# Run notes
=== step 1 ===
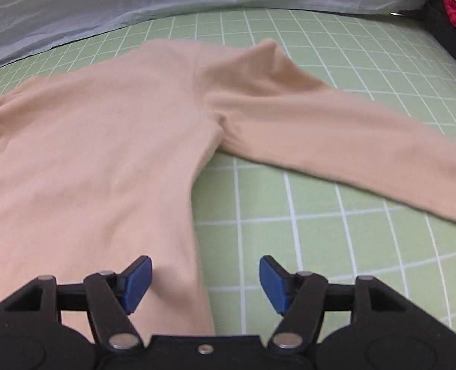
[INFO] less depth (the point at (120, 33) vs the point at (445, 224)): point at (445, 224)
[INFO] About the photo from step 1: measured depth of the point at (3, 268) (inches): 7
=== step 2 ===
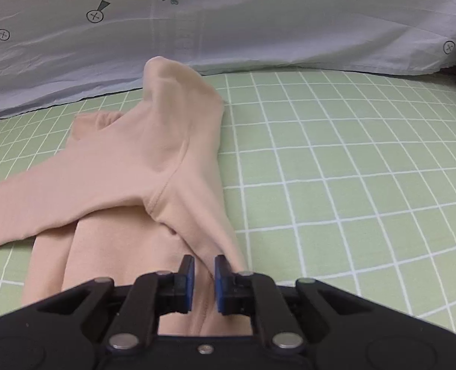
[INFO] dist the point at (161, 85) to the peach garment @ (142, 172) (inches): 3
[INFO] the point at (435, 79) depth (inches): 16
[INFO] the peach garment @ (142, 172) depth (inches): 9
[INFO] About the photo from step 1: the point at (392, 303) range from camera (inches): 3
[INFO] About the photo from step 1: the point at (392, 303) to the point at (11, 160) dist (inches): 14
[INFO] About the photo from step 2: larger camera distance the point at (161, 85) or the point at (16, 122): point at (16, 122)
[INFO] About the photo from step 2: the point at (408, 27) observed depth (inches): 14
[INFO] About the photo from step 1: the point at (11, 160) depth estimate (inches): 10
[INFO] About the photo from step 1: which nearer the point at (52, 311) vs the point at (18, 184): point at (52, 311)
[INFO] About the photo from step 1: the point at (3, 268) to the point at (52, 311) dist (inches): 7
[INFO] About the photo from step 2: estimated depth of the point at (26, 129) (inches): 15
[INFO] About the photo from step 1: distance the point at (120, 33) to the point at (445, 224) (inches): 20
